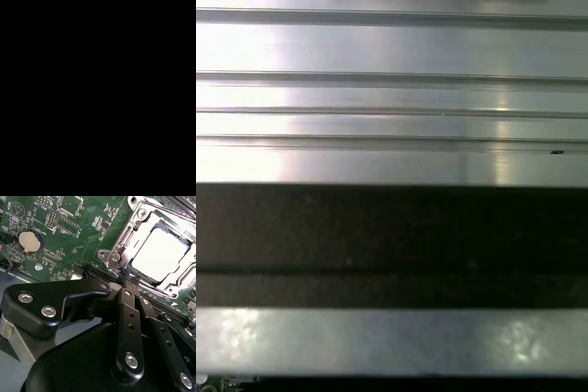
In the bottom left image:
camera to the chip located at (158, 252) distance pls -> around 15.3 centimetres
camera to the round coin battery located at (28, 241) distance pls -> around 15.2 centimetres
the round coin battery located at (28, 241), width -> around 2.3 centimetres
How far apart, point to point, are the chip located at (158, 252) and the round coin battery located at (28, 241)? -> around 12.3 centimetres
